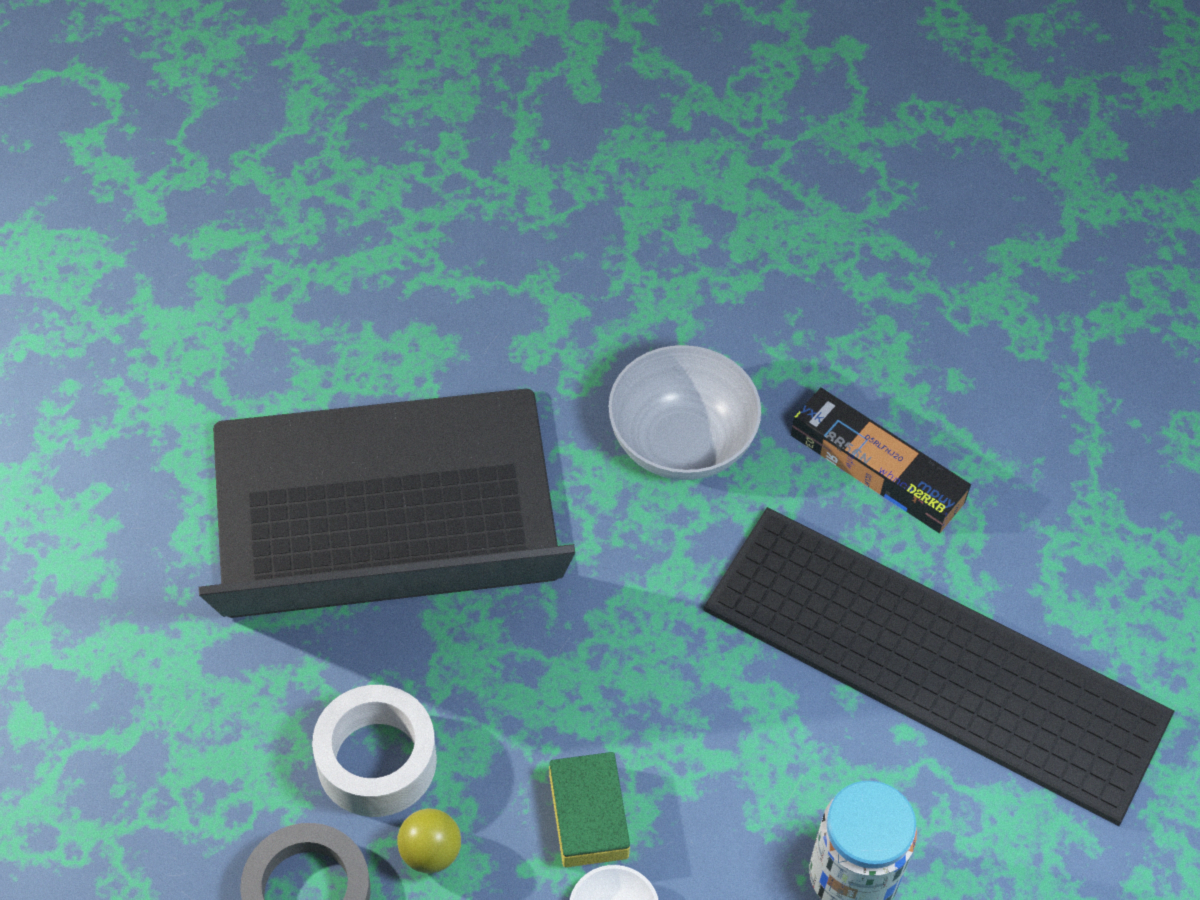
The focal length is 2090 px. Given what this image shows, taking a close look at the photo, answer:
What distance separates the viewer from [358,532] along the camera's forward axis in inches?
80.69

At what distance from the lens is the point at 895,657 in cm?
198.4

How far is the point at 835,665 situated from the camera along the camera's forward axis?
1982 mm

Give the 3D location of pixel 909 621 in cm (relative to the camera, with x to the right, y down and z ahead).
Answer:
(29.7, 16.5, 200.8)

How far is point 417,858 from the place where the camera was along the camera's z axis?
1.839 meters

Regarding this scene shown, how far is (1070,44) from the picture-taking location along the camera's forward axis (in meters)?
2.436

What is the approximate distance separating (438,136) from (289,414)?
40.6cm

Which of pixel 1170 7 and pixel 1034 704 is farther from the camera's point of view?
pixel 1170 7

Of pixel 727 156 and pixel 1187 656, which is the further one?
pixel 727 156

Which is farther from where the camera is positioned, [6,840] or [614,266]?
[614,266]

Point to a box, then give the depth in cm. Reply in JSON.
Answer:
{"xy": [880, 460], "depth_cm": 207.8}

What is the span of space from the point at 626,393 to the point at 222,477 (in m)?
0.413

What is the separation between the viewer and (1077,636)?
2.019 metres

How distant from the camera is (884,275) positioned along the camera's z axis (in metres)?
2.249

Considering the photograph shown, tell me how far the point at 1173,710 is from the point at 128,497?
3.392 ft

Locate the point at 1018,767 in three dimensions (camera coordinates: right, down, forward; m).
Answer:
(0.386, 0.293, 1.930)

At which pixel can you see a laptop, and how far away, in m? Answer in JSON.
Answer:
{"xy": [382, 504], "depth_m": 2.067}

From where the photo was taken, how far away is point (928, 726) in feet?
6.431

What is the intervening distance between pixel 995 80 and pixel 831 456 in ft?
1.857
